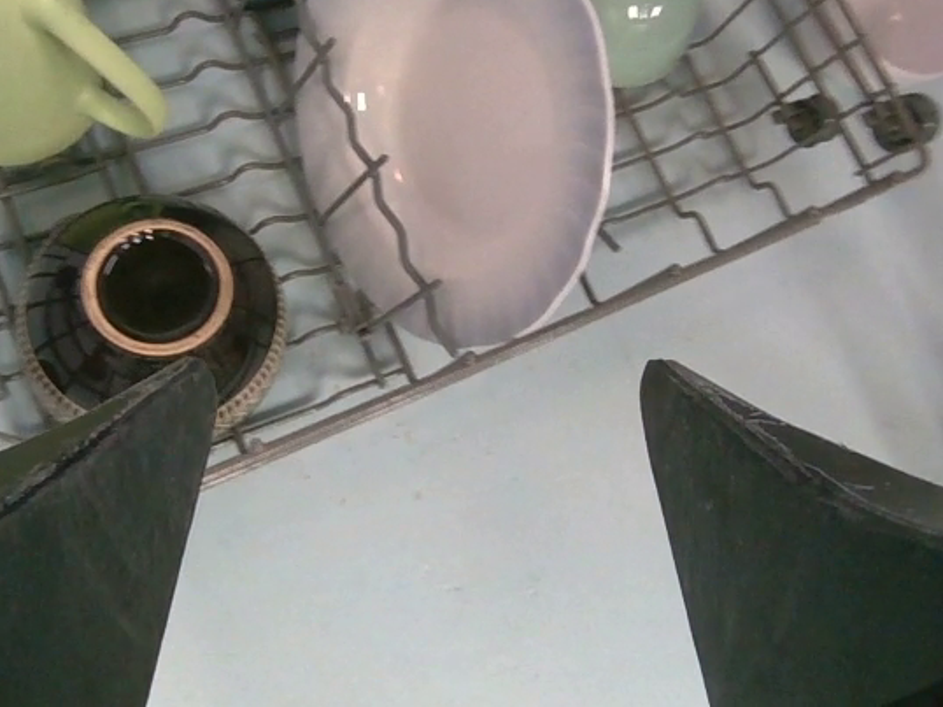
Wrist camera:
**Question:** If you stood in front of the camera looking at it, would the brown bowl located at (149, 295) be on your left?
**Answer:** No

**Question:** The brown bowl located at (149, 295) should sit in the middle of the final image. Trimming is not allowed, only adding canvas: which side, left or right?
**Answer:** Left

